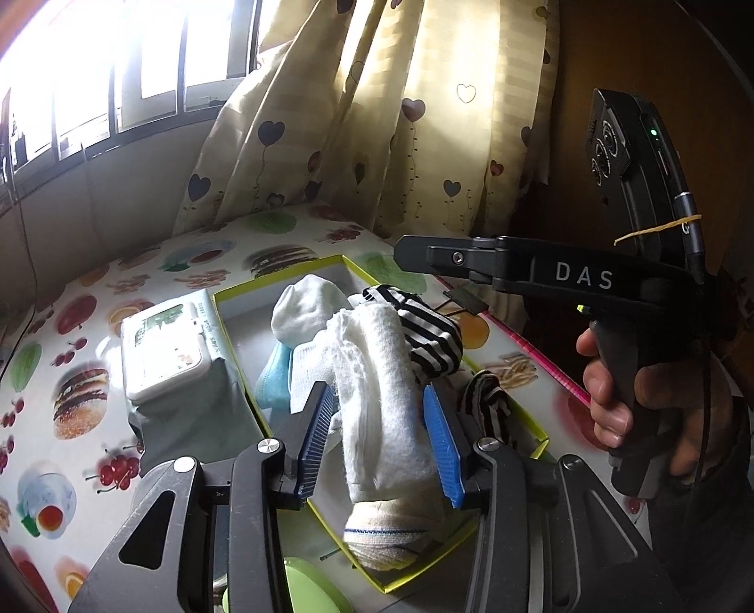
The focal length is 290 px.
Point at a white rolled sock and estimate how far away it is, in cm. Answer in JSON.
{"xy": [382, 401], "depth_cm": 12.9}
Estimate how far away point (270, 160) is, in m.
0.422
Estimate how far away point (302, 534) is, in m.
0.140
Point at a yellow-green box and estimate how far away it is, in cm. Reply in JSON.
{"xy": [226, 302], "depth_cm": 26.3}
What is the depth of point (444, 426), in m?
0.090
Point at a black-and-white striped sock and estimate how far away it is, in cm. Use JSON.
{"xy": [429, 330], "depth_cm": 18.2}
